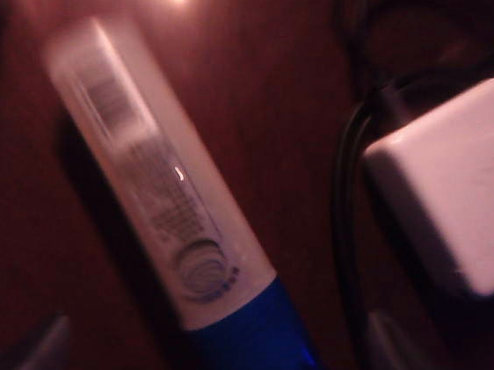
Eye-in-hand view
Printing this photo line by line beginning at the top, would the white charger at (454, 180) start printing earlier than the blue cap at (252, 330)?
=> yes
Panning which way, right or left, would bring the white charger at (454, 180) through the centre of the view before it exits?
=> right
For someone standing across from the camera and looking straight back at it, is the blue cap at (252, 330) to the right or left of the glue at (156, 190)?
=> left
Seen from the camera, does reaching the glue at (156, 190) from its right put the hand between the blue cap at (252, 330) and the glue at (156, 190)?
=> yes
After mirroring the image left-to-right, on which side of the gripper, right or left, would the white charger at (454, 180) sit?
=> left
